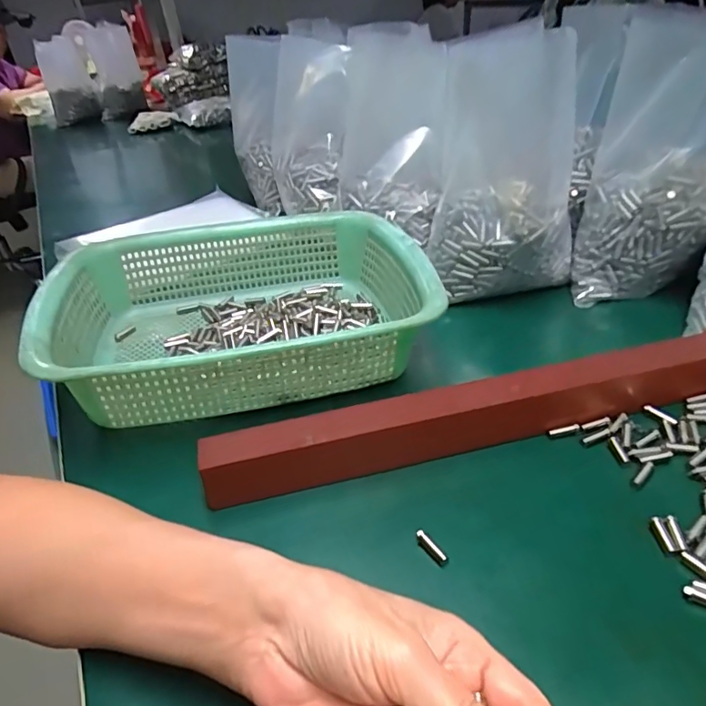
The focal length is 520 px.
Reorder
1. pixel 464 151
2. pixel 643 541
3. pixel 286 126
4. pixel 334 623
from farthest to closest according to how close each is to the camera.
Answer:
1. pixel 286 126
2. pixel 464 151
3. pixel 643 541
4. pixel 334 623

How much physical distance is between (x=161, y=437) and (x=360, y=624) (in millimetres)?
293

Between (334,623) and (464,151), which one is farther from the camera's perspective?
(464,151)

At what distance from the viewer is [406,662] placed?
0.582ft

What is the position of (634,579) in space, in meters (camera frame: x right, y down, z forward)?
(0.143, 0.116, 0.272)

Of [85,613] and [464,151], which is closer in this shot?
[85,613]

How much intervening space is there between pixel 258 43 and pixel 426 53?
0.269 metres

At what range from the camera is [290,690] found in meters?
0.190

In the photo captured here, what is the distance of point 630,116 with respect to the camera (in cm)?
45.8

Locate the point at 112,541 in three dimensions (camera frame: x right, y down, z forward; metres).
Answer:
(-0.112, 0.087, 0.236)

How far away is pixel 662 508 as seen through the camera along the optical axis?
0.988ft

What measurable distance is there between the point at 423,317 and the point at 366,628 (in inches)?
8.52

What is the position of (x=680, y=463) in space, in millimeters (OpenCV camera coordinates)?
(200, 68, 328)

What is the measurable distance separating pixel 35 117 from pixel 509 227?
5.656 feet

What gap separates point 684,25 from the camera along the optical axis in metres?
0.401

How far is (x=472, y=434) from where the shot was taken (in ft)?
1.118

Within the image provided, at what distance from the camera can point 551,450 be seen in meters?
0.346

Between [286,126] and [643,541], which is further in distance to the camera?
[286,126]

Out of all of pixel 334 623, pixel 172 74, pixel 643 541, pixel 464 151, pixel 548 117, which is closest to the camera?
pixel 334 623

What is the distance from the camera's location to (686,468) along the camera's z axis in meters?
0.324

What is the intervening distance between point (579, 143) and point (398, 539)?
433 millimetres

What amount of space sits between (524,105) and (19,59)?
2074 millimetres

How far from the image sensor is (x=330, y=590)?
196mm
